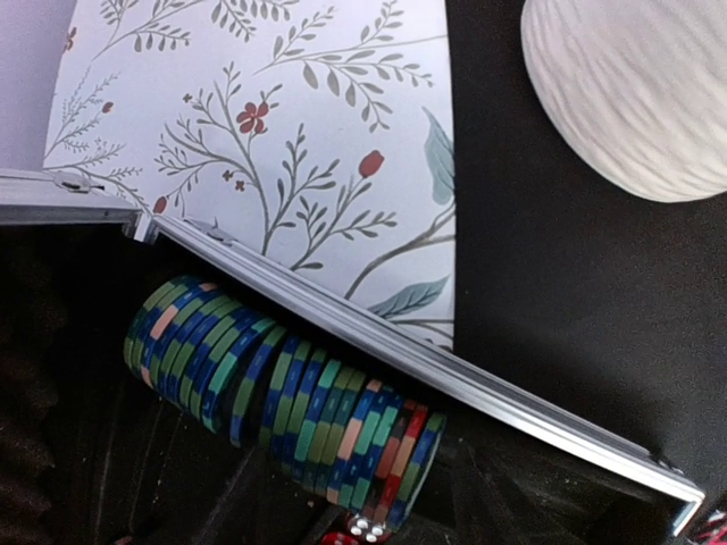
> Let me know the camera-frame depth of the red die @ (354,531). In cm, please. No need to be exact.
Around 11cm.
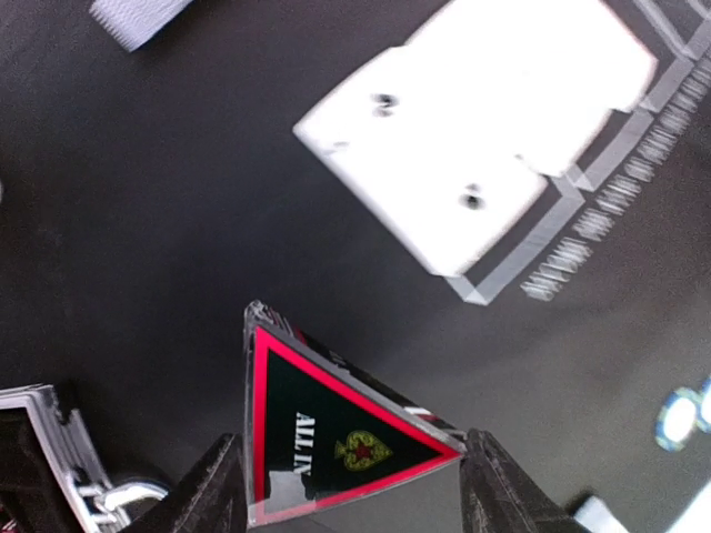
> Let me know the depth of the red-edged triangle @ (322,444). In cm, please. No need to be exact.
Around 9cm.
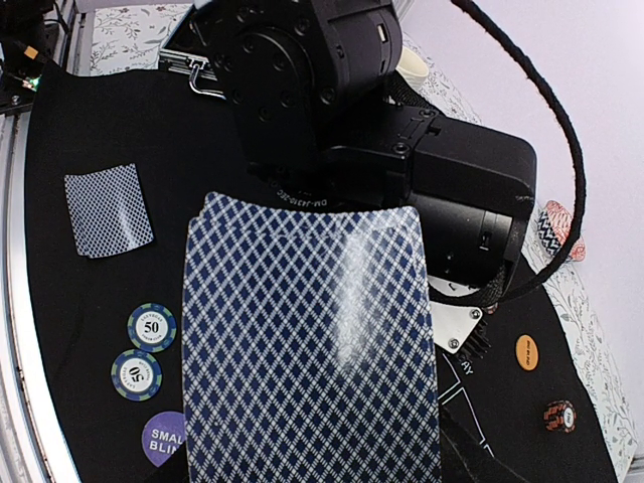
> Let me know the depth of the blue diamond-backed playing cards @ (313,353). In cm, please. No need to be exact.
Around 7cm.
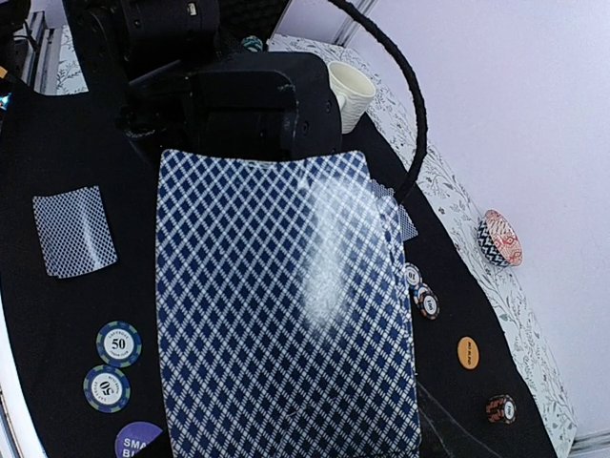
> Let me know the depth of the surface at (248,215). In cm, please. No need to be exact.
Around 8cm.
